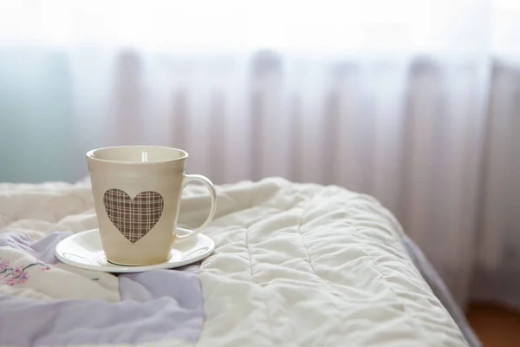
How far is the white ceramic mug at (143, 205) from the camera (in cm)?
74.2
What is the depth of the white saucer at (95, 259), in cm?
78.0
